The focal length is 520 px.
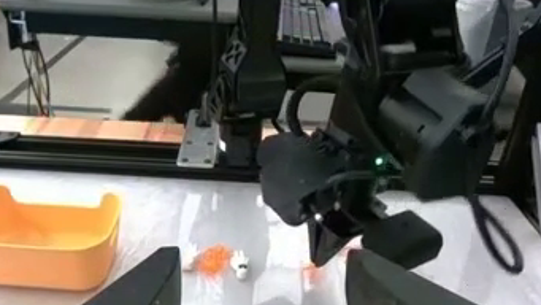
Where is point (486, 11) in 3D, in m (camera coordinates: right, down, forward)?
(1.250, -0.817, 3.191)

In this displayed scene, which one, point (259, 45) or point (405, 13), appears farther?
point (259, 45)

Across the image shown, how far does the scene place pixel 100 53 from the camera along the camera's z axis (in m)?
3.74

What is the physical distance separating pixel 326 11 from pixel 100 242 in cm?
93.3

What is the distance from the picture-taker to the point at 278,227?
591 millimetres

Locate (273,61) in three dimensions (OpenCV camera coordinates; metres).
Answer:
(0.002, -0.106, 0.615)

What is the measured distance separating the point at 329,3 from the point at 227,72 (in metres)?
0.80

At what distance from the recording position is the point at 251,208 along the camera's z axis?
62.3 centimetres

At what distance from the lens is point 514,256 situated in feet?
1.92

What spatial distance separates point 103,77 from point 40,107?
2.26 meters

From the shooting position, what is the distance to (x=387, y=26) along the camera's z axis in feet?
1.21

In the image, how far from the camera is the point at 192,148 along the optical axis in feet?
2.32

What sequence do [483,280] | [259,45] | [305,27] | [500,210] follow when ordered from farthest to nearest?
[305,27] > [500,210] > [259,45] > [483,280]

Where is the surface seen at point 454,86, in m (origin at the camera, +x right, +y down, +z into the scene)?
(0.119, -0.042, 0.352)

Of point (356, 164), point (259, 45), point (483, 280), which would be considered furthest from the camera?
point (259, 45)

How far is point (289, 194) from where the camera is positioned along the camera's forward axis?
0.40 meters

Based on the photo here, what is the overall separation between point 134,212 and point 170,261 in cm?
52.1

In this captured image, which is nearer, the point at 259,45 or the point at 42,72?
the point at 259,45

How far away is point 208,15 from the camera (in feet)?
3.06

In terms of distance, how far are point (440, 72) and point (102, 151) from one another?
0.48 meters

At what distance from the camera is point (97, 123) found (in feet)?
2.57

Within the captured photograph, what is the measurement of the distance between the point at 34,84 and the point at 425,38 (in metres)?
0.99

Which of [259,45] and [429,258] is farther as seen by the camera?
[259,45]
